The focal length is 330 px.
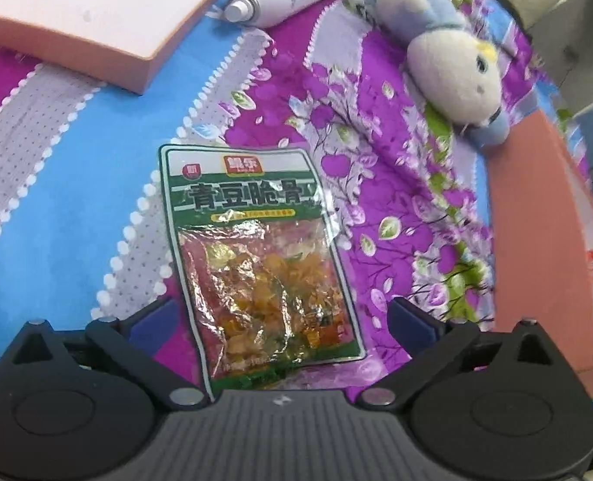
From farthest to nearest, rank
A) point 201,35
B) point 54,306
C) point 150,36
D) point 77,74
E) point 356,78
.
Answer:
1. point 356,78
2. point 201,35
3. point 150,36
4. point 77,74
5. point 54,306

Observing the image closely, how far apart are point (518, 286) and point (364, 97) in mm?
253

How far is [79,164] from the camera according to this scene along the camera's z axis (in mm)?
145

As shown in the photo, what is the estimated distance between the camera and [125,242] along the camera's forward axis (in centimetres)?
14.8

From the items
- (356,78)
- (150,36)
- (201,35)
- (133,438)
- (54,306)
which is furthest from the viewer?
(356,78)

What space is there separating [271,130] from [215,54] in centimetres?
8.6

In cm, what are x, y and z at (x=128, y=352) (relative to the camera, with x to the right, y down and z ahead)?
(-4.3, 3.0, 7.3)

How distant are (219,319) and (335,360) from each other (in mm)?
76

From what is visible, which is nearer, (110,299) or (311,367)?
(110,299)

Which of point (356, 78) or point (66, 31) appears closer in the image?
point (66, 31)

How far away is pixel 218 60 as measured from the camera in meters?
0.226

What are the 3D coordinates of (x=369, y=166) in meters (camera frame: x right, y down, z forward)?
(0.059, -0.059, 0.252)

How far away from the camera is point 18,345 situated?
0.063 meters

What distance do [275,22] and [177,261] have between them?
23.7 centimetres

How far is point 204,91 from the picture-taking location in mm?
206

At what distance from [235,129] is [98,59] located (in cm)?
10.5

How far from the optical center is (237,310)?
16.5 centimetres

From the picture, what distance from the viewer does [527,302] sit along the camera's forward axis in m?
0.261

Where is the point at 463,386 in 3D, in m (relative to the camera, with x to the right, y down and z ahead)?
(0.037, 0.033, 0.060)

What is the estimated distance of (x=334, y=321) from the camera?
19.3 centimetres

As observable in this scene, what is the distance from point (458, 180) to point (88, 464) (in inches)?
15.98

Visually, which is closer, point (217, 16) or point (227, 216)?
point (227, 216)

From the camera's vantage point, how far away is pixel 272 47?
244 mm
